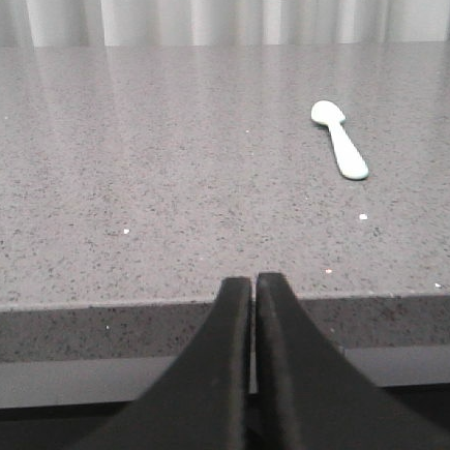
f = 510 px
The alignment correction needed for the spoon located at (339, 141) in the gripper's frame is 8.5 centimeters right and 6.1 centimeters down.
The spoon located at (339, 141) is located 34.5 centimeters from the end effector's fingertips.
